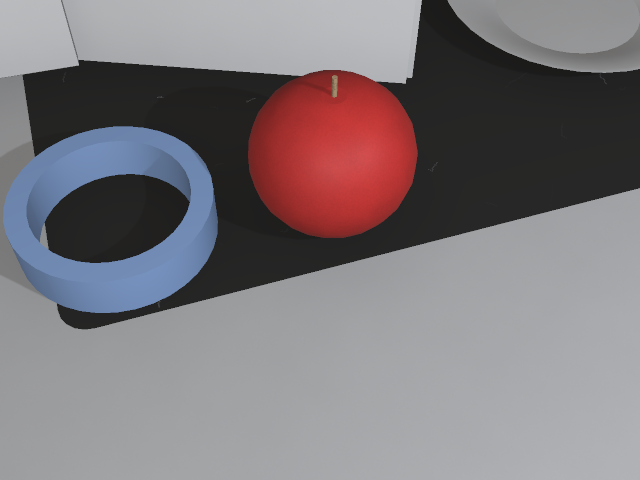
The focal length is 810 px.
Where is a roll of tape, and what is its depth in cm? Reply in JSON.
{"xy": [97, 163], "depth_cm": 41.3}
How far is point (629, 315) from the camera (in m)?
0.372
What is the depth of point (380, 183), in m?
0.353
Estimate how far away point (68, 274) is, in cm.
35.4
